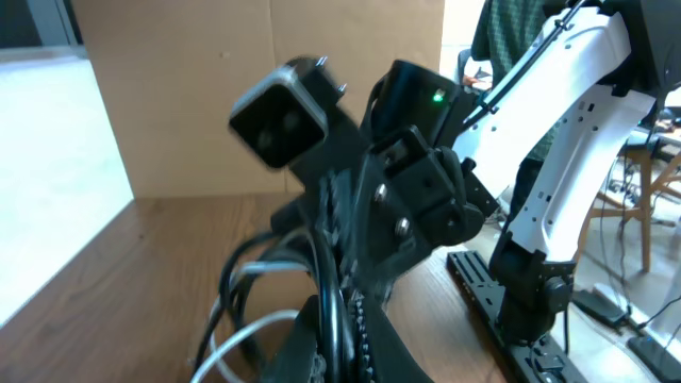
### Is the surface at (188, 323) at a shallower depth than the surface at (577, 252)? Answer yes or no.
no

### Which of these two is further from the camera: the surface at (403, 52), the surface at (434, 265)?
the surface at (403, 52)

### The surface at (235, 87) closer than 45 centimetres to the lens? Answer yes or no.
no

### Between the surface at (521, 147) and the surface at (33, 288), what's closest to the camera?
the surface at (521, 147)

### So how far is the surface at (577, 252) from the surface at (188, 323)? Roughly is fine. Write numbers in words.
fifty-five centimetres

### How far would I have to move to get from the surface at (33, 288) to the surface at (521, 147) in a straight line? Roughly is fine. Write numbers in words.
seventy-eight centimetres

